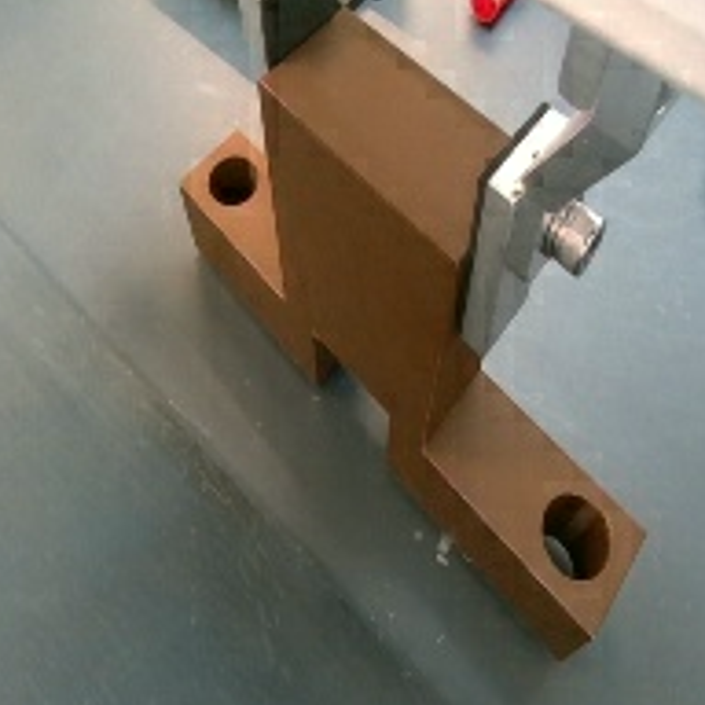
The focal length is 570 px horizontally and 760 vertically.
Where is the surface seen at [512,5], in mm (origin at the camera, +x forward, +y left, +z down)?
(305, -87, -141)

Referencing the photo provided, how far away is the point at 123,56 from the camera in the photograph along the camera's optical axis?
0.940 feet

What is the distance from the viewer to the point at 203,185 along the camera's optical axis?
0.22m

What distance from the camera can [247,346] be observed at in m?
0.23

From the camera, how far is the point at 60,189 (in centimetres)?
25.5

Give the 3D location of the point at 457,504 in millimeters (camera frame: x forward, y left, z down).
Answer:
(178, -32, 35)

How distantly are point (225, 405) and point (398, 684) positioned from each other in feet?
0.32

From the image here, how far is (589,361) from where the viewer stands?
0.23m

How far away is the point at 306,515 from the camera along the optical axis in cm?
20.3

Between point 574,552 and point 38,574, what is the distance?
15.7 cm

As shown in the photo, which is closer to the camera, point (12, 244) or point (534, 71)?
point (12, 244)

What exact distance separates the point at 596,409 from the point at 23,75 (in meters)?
0.29

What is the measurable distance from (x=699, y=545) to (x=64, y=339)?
232 millimetres

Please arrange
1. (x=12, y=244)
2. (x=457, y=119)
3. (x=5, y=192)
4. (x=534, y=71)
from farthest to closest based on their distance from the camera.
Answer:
1. (x=534, y=71)
2. (x=5, y=192)
3. (x=12, y=244)
4. (x=457, y=119)

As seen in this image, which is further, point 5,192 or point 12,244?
point 5,192

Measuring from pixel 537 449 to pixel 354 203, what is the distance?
88 millimetres

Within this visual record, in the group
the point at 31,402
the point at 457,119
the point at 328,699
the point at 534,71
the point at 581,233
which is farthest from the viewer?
the point at 534,71

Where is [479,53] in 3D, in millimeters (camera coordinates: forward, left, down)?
(291, -65, -116)

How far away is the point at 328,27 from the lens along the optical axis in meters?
0.15

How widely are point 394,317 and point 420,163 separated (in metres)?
0.03

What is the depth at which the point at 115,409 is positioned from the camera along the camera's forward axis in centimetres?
19.1

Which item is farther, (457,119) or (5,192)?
(5,192)

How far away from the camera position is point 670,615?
192 mm
